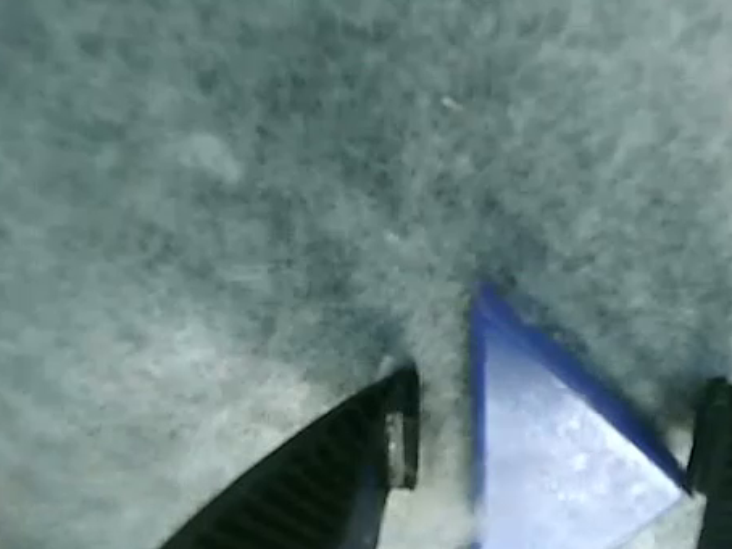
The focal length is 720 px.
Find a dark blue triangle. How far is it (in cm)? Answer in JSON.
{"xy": [574, 475], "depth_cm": 11.0}
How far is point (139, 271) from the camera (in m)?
0.111
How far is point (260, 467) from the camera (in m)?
0.096
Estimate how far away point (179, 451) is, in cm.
12.3
